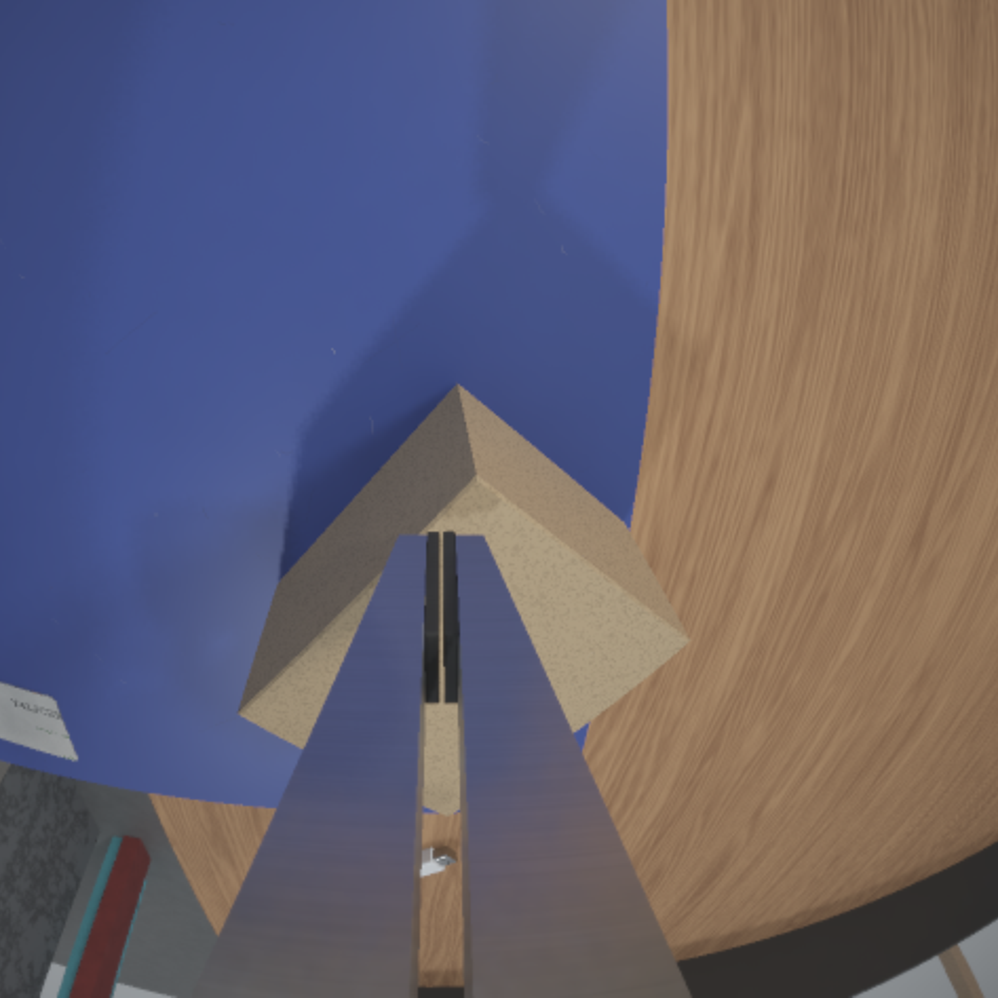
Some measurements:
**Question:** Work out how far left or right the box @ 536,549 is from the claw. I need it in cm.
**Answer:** Maybe 2.2 cm to the right.

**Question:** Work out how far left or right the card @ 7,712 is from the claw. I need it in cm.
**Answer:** Maybe 23.6 cm to the left.

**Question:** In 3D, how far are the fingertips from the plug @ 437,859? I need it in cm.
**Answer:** It measures 27.0 cm.

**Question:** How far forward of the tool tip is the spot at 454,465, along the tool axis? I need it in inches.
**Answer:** Around 1.1 in forward.

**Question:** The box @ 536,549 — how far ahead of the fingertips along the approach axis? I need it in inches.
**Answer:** About 0.5 in along the axis.

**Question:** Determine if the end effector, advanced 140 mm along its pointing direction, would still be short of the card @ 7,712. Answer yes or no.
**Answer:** no

